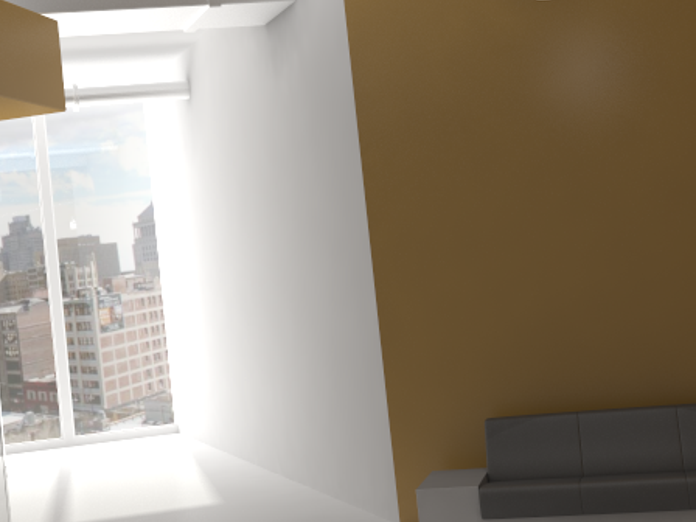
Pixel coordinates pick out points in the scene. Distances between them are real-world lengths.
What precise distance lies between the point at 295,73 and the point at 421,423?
10.5 feet

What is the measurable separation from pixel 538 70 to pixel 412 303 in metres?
1.88

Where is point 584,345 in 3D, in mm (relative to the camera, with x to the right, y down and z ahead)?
(1637, 584, 9832)

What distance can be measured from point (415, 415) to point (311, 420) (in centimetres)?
209

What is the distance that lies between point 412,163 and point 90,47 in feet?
18.5

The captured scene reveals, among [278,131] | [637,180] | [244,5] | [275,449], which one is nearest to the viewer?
[637,180]

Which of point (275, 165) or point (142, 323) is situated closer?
point (275, 165)

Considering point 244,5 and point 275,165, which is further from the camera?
point 275,165

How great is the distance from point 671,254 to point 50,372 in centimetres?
975

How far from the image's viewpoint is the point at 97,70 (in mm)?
15967

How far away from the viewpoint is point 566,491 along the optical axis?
879cm

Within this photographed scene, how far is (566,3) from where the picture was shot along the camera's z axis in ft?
32.2

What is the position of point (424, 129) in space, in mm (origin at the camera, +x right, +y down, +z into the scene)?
(550, -951, 10026)

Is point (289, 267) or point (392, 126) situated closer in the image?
point (392, 126)

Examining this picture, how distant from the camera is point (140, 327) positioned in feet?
57.9

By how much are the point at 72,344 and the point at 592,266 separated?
923 cm

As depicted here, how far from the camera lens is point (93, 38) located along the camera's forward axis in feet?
45.6

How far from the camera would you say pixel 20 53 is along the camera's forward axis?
9582 millimetres

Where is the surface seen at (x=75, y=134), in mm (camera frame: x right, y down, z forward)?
(-3510, -1631, 17483)

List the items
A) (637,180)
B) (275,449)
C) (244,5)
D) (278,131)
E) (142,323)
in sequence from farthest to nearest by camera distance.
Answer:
(142,323) → (275,449) → (278,131) → (244,5) → (637,180)

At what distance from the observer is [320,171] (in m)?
11.1

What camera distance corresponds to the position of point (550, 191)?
32.3 feet

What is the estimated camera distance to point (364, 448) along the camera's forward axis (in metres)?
10.7
